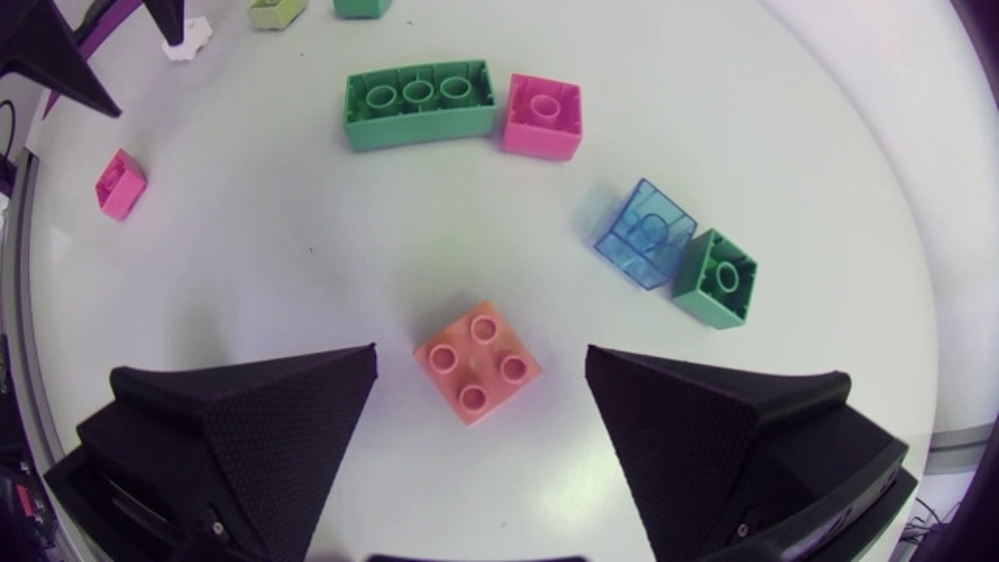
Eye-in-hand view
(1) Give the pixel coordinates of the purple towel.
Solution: Can't see any purple towel
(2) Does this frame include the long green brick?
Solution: Yep
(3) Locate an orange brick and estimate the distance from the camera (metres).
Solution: column 478, row 362, 0.109 m
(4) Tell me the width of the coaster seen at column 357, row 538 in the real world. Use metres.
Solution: No coaster visible
